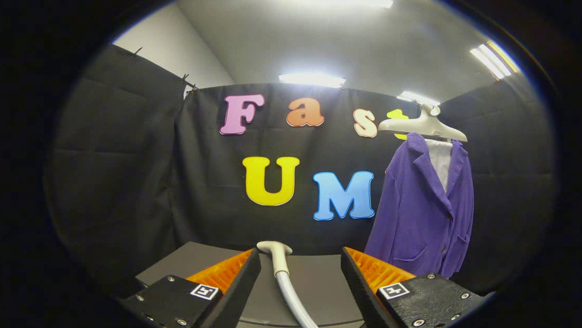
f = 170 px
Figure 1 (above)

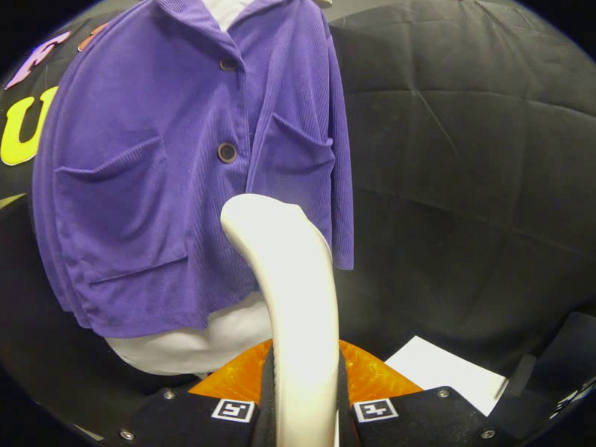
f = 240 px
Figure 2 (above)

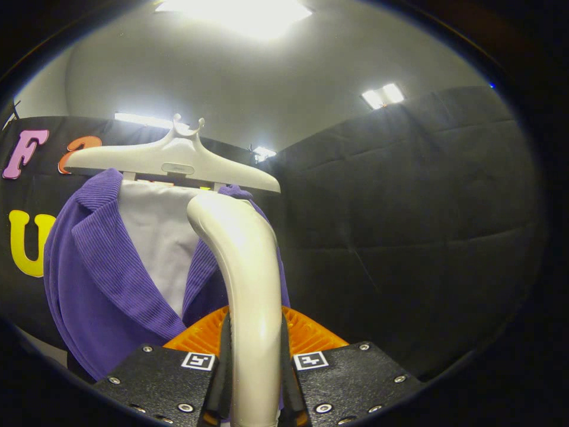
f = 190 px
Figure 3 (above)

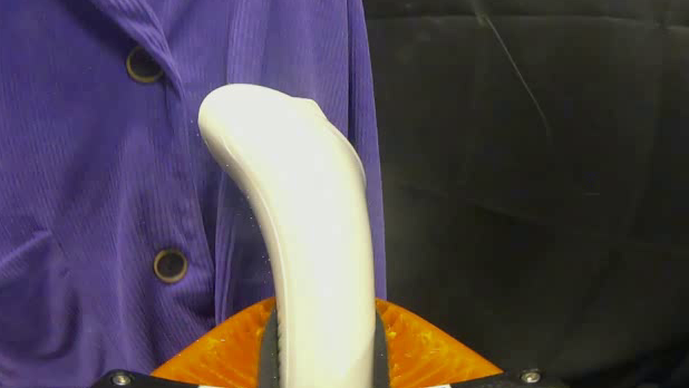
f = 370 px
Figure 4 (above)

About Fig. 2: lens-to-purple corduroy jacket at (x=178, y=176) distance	0.215 metres
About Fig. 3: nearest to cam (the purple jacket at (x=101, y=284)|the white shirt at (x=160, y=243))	the purple jacket
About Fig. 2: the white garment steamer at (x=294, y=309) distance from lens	0.115 metres
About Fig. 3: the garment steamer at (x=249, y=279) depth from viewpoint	0.113 metres
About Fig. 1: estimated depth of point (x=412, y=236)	0.331 metres
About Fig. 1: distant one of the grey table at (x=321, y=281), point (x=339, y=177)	point (x=339, y=177)
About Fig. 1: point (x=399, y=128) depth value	0.422 metres
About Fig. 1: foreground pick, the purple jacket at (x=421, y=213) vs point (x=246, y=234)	the purple jacket at (x=421, y=213)
